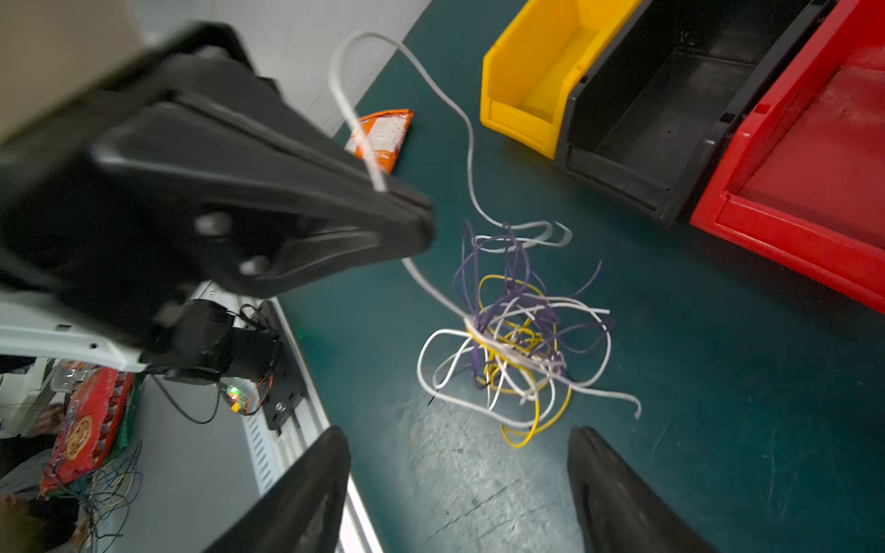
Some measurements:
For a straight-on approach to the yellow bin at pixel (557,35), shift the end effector 118 mm right and 154 mm up.
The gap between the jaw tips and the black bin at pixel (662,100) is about 370 mm.
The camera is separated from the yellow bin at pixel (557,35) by 366 mm.
